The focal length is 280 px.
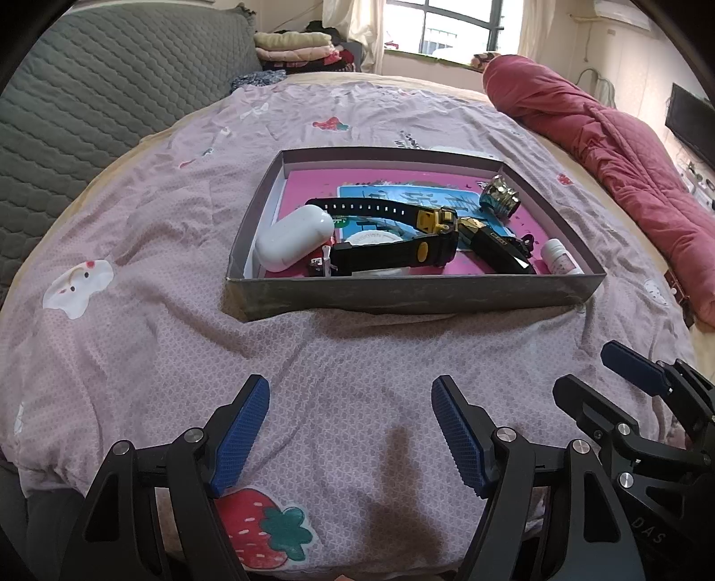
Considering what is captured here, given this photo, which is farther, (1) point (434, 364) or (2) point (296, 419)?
(1) point (434, 364)

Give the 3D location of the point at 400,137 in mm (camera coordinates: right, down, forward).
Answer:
(85, -302, 424)

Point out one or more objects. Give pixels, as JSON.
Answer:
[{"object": "red quilt", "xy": [625, 170]}]

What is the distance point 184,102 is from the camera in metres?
0.628

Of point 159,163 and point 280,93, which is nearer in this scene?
point 159,163

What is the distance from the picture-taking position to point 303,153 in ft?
0.969

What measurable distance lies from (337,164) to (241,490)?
336 millimetres

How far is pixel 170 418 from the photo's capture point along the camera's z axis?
0.398 ft

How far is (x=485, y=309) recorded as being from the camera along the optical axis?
18.5 centimetres

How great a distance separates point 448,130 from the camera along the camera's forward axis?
0.479 metres

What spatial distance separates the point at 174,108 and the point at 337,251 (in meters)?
0.947

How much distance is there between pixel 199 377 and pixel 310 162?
0.905 feet

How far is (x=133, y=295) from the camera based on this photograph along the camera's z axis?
170 millimetres

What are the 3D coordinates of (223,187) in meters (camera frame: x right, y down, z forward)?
(-0.156, -0.144, 0.284)

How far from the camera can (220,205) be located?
0.257 metres

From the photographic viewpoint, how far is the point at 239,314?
0.568ft

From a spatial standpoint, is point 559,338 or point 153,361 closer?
point 153,361

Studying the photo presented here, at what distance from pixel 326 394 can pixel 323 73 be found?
1.761 metres
